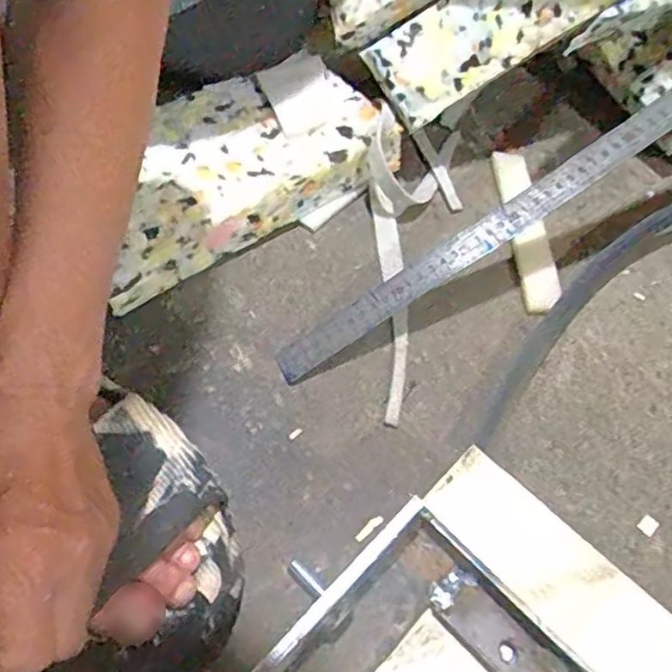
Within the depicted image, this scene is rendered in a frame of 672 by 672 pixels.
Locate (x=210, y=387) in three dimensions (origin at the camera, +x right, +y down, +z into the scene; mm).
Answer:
(-90, 37, 477)

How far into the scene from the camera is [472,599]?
0.33 meters

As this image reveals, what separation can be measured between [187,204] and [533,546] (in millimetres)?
342

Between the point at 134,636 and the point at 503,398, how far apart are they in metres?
0.29

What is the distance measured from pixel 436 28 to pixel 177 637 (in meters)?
0.48

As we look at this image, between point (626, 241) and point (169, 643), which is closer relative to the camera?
point (169, 643)

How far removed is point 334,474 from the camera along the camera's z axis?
0.45 m

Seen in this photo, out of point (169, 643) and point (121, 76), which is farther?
point (169, 643)

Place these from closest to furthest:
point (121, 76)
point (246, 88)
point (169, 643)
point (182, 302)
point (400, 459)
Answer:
point (121, 76) → point (169, 643) → point (400, 459) → point (182, 302) → point (246, 88)

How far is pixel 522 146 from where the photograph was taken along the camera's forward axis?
65.5cm

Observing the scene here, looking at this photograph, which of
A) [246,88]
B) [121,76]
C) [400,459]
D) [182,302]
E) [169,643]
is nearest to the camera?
[121,76]

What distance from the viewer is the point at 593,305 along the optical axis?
0.53 metres

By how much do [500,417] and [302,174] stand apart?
24.3 cm

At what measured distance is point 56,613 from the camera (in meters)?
0.29

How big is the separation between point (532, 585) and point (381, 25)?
1.451 ft

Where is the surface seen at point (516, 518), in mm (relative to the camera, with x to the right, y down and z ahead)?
(99, 100, 363)

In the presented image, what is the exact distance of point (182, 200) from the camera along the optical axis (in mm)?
511

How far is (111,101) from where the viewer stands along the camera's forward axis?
12.21 inches

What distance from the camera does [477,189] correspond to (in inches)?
24.56

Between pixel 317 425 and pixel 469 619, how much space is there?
0.581ft

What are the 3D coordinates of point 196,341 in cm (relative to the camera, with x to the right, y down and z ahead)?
(-10.5, 0.4, 50.0)

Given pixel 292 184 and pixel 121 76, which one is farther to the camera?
pixel 292 184

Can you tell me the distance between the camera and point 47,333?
0.31 m
